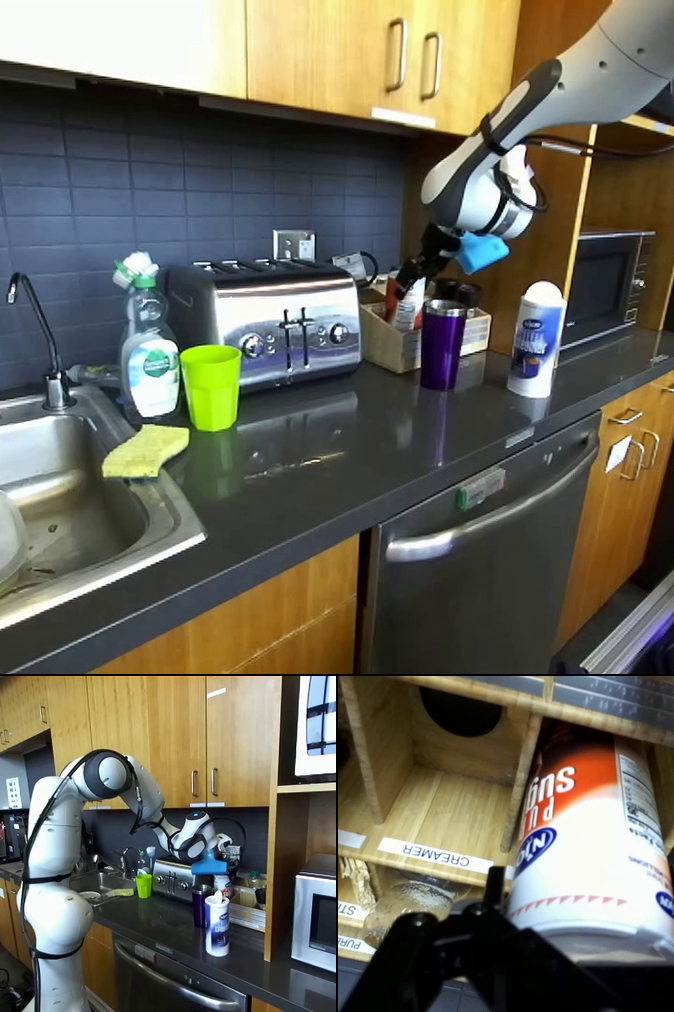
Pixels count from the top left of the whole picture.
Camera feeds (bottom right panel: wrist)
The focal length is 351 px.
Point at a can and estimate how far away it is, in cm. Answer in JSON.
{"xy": [590, 857], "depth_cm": 14.1}
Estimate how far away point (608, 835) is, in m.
0.150
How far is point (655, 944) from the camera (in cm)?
12.4
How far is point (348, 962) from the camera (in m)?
0.378
